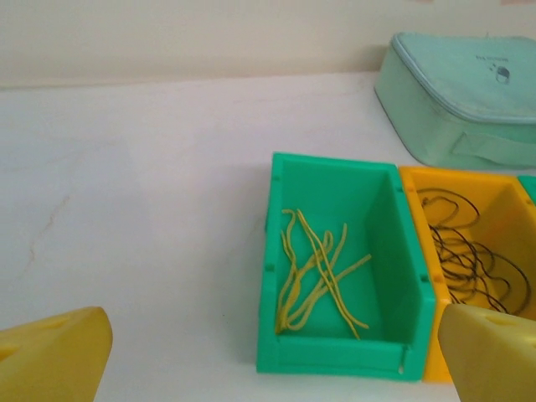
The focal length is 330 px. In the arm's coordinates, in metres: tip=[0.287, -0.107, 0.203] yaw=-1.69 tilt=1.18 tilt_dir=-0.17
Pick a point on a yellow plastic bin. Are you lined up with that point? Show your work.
Yellow plastic bin: pixel (503, 228)
Where the gripper would land if lowered straight down: below the picture
Error right in the picture: about 0.241 m
Error up in the picture: about 0.156 m
Picture right, in the arm's axes = (cos(yaw), sin(yaw)) = (cos(-1.69), sin(-1.69)) = (-0.119, -0.993)
Picture up, in the arm's axes = (-sin(yaw), cos(yaw)) = (0.993, -0.119)
Move = error right * picture right + error up * picture up = 0.241 * (-0.119, -0.993) + 0.156 * (0.993, -0.119) = (0.126, -0.258) m
Target = tip + move = (0.287, -0.107) + (0.126, -0.258) = (0.413, -0.365) m
Length of the move = sqrt(0.126^2 + (-0.258)^2) = 0.287 m
Lined up (within 0.02 m)? 0.287 >= 0.02, so no
